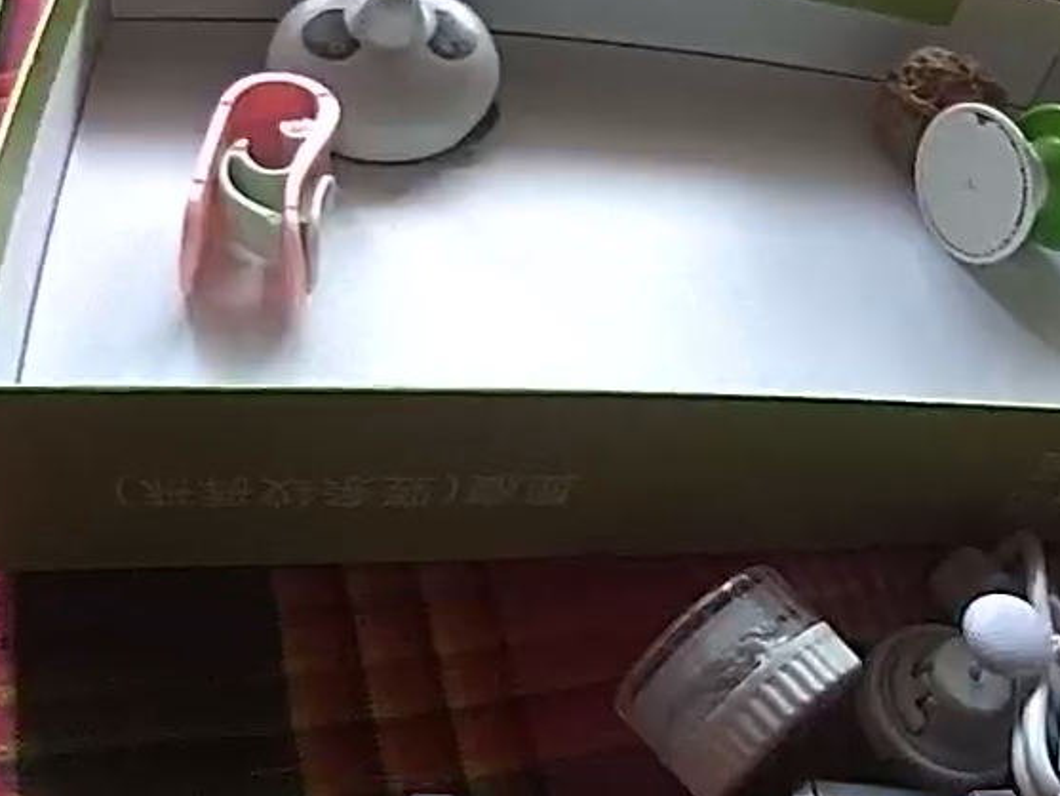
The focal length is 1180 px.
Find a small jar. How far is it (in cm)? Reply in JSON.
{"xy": [737, 686], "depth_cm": 13.5}
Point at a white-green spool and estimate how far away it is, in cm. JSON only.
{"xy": [1017, 178], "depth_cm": 22.0}
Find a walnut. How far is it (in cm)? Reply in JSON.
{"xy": [933, 79], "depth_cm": 24.3}
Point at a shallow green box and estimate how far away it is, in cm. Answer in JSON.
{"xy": [520, 478], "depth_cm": 14.8}
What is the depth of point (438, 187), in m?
0.207
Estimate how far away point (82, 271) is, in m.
0.169
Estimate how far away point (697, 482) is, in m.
0.157
